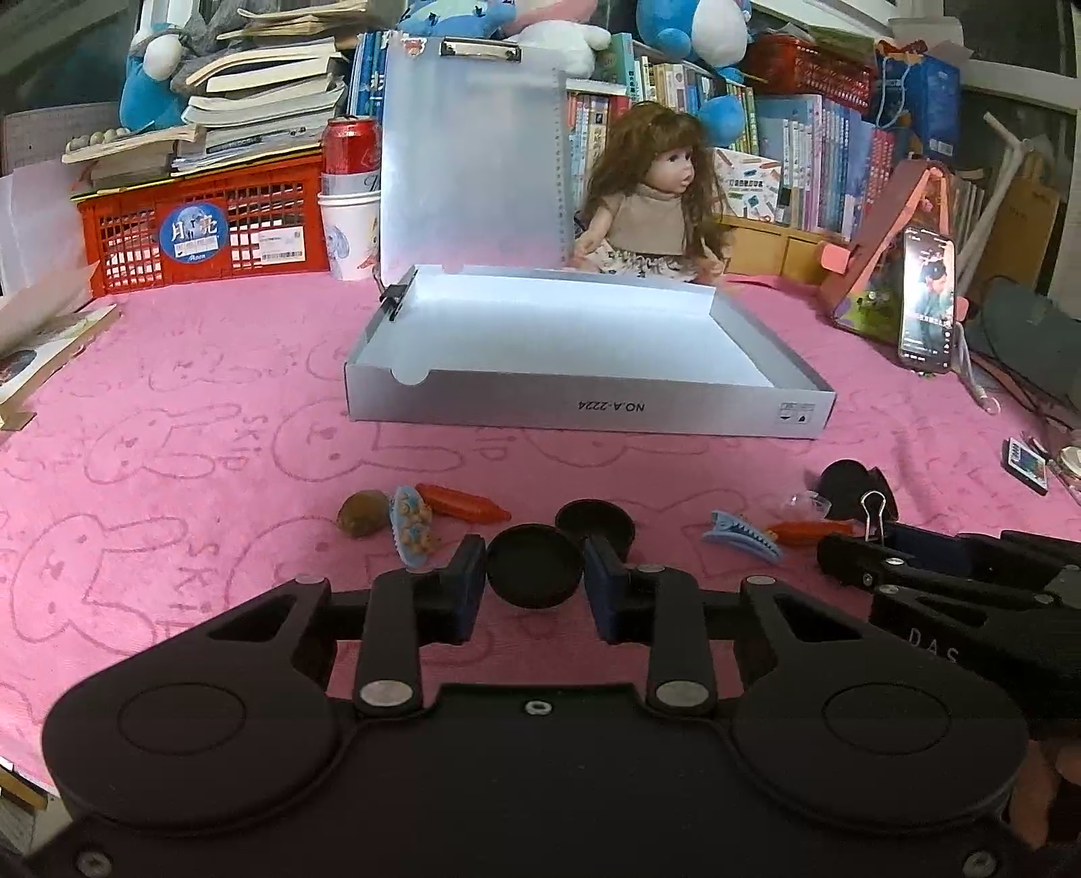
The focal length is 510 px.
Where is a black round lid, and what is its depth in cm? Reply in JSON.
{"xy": [534, 568], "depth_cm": 16.7}
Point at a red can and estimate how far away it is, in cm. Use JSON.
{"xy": [350, 147], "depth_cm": 43.5}
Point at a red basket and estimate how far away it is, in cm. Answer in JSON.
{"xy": [264, 196], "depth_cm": 49.4}
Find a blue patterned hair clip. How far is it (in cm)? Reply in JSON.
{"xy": [730, 529], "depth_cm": 21.2}
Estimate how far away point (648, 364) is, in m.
0.369
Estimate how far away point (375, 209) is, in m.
0.493
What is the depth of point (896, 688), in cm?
5.0
